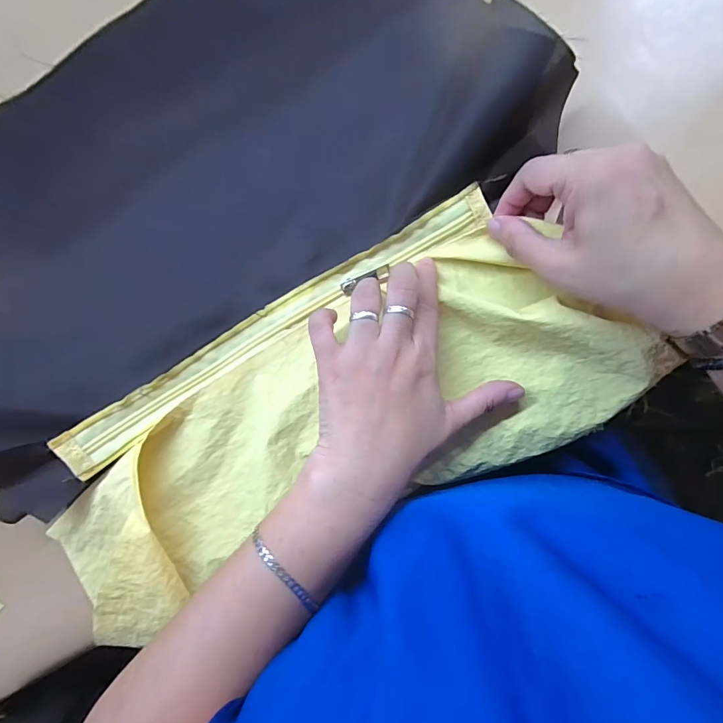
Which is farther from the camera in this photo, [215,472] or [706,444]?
[706,444]

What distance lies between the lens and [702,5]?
290 mm

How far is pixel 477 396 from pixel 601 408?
0.090 metres

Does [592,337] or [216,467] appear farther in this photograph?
[216,467]

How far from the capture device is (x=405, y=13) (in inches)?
12.12

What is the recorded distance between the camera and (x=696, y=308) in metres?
0.194

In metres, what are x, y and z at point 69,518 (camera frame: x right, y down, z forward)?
(-0.214, 0.116, 0.297)

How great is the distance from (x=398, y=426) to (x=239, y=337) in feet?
0.455

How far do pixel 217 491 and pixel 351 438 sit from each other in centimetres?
13.4

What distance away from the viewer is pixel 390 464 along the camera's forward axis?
0.222m

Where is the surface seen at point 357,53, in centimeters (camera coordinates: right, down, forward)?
(-0.2, -24.0, 32.2)

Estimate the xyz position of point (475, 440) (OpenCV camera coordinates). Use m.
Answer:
(0.080, 0.055, 0.275)

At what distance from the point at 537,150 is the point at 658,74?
0.467 feet

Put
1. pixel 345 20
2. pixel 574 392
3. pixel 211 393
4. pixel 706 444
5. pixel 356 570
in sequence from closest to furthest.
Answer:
pixel 356 570, pixel 574 392, pixel 211 393, pixel 345 20, pixel 706 444

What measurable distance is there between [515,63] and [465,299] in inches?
5.40

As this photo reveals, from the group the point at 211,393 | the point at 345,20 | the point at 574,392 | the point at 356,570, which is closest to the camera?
the point at 356,570

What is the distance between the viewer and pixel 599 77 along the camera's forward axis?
306 millimetres

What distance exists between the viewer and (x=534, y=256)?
236 mm

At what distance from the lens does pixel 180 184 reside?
0.332m

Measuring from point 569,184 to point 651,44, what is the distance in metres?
0.199

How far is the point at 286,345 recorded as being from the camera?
0.290 m

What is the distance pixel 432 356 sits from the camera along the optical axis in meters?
0.246
